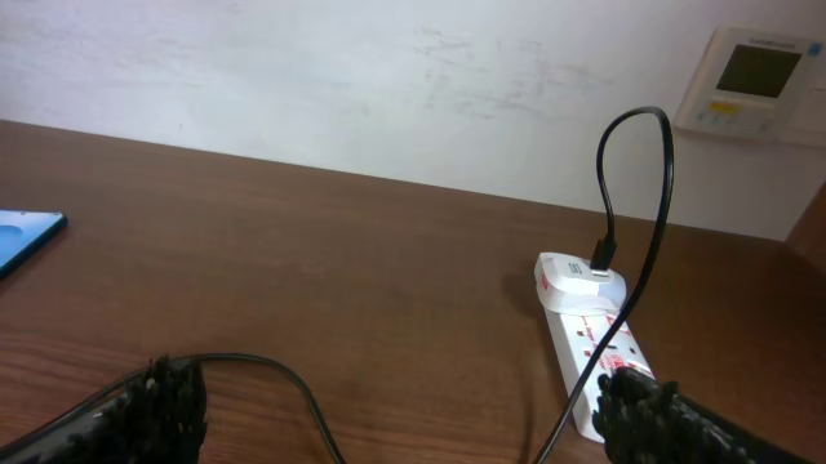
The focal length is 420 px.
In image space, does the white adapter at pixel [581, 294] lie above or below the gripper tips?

above

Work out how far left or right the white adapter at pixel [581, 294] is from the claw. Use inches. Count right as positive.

6

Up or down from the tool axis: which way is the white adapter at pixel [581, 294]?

down

